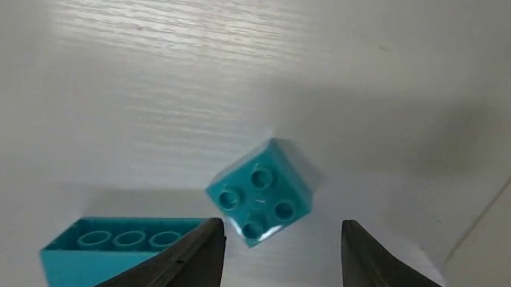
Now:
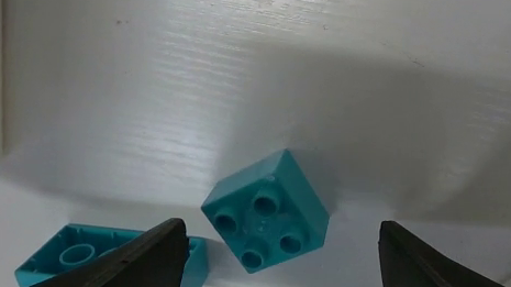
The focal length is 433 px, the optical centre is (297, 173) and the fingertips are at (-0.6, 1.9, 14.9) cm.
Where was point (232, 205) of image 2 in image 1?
[232, 184]
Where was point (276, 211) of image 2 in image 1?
[269, 185]
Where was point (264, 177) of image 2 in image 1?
[257, 160]
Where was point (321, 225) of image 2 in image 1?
[308, 197]
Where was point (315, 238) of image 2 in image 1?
[304, 205]
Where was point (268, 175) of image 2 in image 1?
[260, 158]
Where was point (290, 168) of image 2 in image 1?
[277, 153]
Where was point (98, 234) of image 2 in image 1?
[112, 223]
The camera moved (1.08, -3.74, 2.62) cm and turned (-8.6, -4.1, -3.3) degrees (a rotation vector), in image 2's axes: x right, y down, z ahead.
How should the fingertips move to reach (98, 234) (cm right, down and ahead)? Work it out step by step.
In image 1: (112, 223)
Lens distortion: small
Without the rotation = (112, 223) rotated by (8.6, 4.1, 3.3) degrees = (148, 148)
Disparity in y = 148 - 234 = -86 px
Pixels from centre = 148 - 173 = -25 px
Depth = (focal length × move down - pixels from centre × move ahead) / disparity = (433 × (-3.74) - (-25) × 2.62) / (-86) = (-1619.42 - (-65.5)) / (-86) = -1553.92 / (-86) = 18.1 cm
Right of the camera = (x - centre x) × depth / focal length = (98 - 297) × 18.1 / 433 = -8.3 cm
Down from the camera = (y - centre y) × depth / focal length = (234 - 173) × 18.1 / 433 = 2.5 cm
From the fingertips = (right, down, depth) - fingertips = (-8.3, 2.5, 18.1) - (-0.6, 1.9, 14.9) = (-7.7, 0.6, 3.2) cm
If I closed now, would that point be between the fingertips? no
